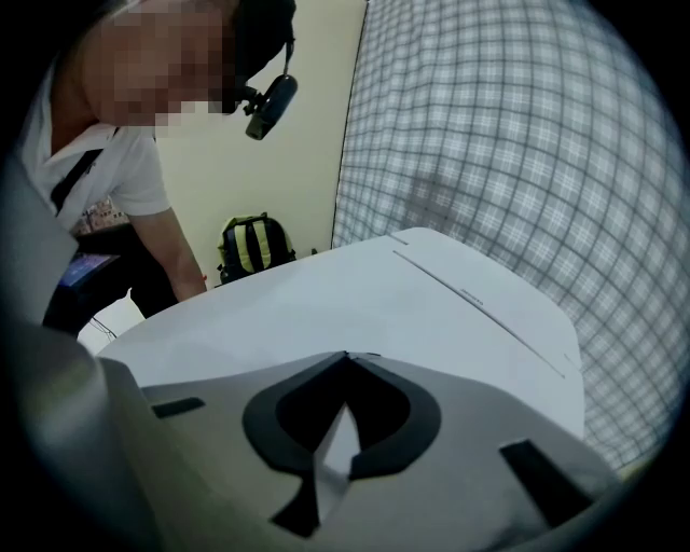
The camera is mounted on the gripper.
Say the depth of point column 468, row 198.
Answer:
33.7 centimetres
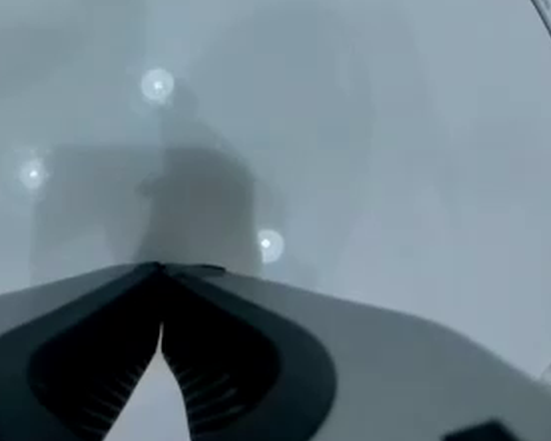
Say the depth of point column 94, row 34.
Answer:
8.5 centimetres
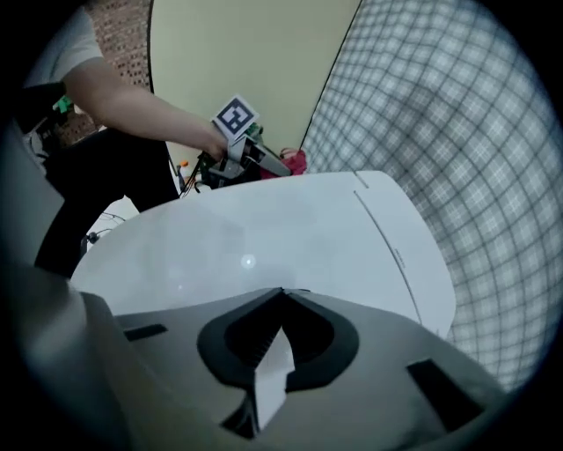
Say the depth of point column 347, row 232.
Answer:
16.2 centimetres
